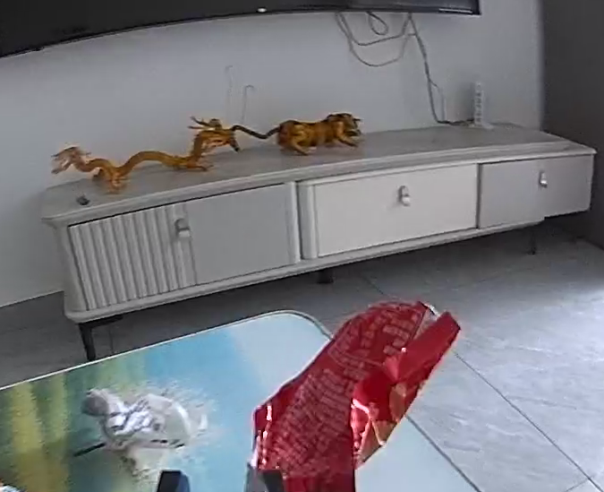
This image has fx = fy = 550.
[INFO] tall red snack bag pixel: x=346, y=411
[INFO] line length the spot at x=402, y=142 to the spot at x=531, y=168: 48.5 cm
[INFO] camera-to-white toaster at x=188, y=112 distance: White toaster not visible
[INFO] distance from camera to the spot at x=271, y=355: 51.5 cm
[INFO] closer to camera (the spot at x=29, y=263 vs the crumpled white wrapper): The crumpled white wrapper
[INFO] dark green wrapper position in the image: Dark green wrapper not found
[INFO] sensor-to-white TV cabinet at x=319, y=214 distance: 151.2 cm
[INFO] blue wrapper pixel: No blue wrapper visible
